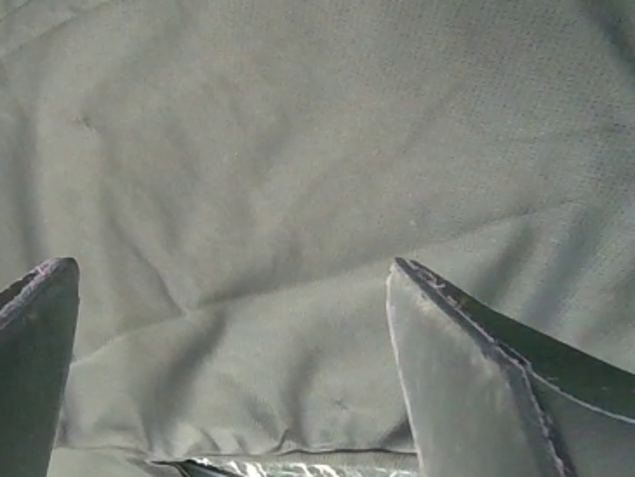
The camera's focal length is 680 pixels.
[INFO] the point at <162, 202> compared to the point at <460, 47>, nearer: point at <460, 47>
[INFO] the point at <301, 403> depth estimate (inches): 12.5
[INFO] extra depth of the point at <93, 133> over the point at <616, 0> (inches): 3.9
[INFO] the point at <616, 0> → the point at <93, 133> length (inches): 7.5
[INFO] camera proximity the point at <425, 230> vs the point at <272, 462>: point at <425, 230>
